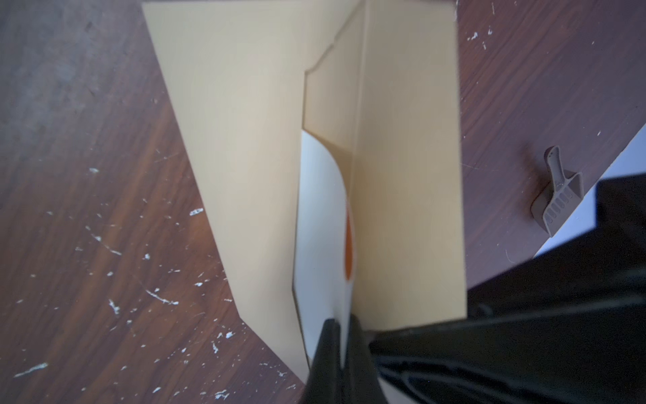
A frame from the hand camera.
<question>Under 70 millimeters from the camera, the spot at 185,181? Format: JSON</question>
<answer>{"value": false}</answer>
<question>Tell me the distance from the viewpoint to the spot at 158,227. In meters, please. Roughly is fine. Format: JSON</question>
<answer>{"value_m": 0.16}</answer>
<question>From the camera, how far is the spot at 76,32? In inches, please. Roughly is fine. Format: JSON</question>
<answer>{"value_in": 4}</answer>
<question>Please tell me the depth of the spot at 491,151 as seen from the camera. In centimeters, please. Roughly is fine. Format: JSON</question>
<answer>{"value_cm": 28}</answer>
